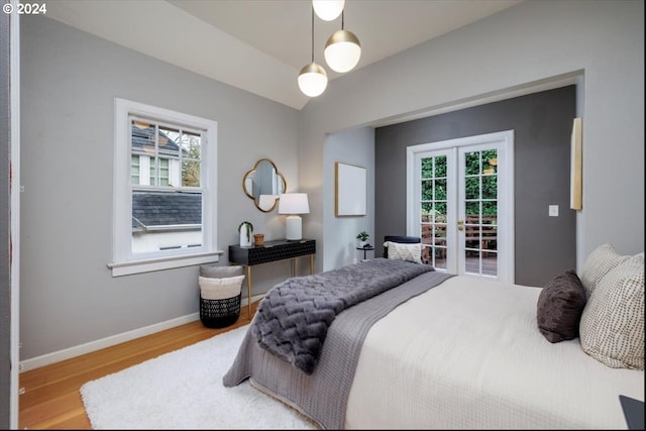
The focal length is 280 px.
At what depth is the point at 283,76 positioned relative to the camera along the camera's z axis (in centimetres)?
319

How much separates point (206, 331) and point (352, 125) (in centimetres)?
246

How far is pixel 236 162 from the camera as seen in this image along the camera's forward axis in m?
3.12

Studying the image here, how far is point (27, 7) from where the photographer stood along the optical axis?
6.03 feet

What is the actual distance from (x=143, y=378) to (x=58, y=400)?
207 millimetres

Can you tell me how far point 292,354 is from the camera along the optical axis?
1.15m

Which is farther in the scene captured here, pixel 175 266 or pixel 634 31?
pixel 175 266

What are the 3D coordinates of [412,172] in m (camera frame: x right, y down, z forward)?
(1.32, -0.64, 4.17)

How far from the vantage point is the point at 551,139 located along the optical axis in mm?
2621

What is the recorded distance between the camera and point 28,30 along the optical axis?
1.86 meters

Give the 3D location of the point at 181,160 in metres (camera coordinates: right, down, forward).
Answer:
(-1.33, -0.51, 2.64)

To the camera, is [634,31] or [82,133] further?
[82,133]

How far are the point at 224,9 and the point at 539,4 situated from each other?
7.45 feet

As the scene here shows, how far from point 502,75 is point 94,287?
3480 millimetres

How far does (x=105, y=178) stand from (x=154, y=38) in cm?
123

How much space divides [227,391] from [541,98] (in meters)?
3.51

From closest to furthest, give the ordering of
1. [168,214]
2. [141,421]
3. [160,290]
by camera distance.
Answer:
[141,421] → [160,290] → [168,214]

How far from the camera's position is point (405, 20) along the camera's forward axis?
7.45 ft

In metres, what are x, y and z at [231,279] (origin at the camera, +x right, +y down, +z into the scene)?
(-0.83, 0.58, 2.57)

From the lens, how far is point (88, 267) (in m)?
2.13

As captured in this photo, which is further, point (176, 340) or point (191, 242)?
point (191, 242)

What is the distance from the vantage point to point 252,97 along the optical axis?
3264mm

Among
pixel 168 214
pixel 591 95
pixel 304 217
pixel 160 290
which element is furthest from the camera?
pixel 304 217
